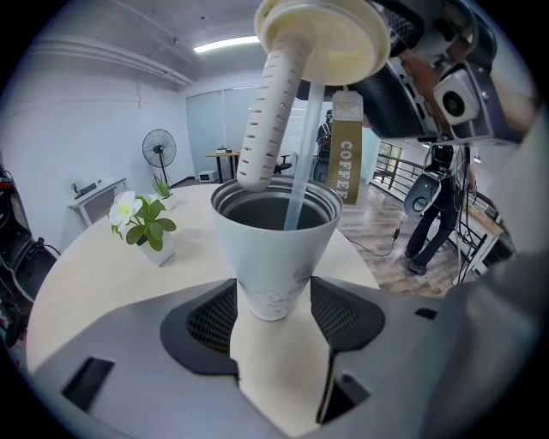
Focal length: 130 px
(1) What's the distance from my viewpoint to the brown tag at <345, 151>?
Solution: 0.09 metres.
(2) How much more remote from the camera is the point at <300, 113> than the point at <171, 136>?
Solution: 0.63 metres.
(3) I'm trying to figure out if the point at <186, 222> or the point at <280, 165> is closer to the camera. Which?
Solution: The point at <186, 222>.
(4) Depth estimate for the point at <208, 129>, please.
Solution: 2.75 metres.
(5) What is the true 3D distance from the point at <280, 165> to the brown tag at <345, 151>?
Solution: 2.89 metres.
